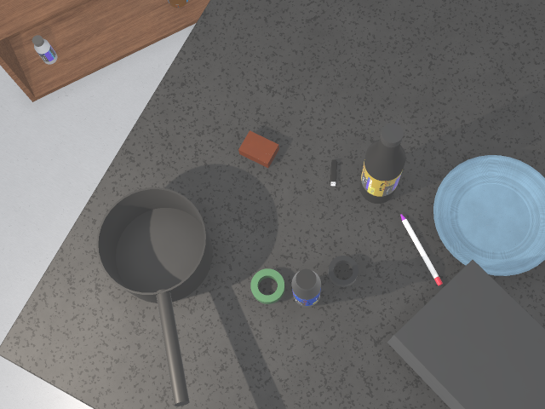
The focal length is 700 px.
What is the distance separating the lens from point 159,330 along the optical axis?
1131mm

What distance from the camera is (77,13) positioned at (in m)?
2.13

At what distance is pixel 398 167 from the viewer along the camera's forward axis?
1.03 m

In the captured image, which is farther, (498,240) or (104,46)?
(104,46)

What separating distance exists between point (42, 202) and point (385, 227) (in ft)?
3.83

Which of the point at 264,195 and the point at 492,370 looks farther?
the point at 264,195

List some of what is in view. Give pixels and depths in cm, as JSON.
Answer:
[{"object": "block", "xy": [259, 149], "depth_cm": 119.2}, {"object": "pen", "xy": [421, 250], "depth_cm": 113.8}, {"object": "plate", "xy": [493, 214], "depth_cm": 115.3}]

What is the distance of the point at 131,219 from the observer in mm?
1178

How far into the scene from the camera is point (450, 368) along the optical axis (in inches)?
39.14

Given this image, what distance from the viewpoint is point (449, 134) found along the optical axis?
1.20m

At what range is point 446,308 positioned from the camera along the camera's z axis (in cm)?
101.9

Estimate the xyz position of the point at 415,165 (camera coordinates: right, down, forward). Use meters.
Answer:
(0.243, -0.066, 1.190)

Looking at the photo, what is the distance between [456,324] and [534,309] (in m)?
0.18

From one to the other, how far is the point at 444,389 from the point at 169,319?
40.8 cm

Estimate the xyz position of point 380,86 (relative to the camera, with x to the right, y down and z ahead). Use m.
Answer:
(0.190, -0.208, 1.237)

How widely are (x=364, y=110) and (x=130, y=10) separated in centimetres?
115.7

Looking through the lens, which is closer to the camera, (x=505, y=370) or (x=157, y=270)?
(x=505, y=370)

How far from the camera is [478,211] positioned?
115.6cm
